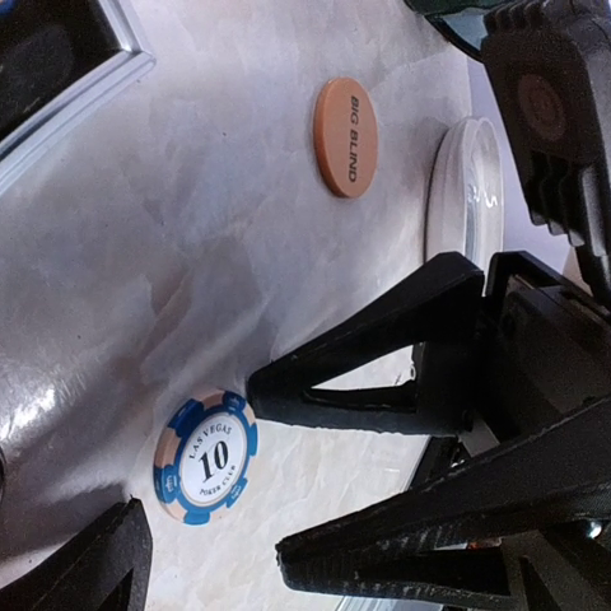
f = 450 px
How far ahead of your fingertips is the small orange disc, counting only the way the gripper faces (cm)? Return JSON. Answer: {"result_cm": 11.2}
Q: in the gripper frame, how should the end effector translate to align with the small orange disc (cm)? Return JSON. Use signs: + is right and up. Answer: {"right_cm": 0.9, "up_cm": 7.8}
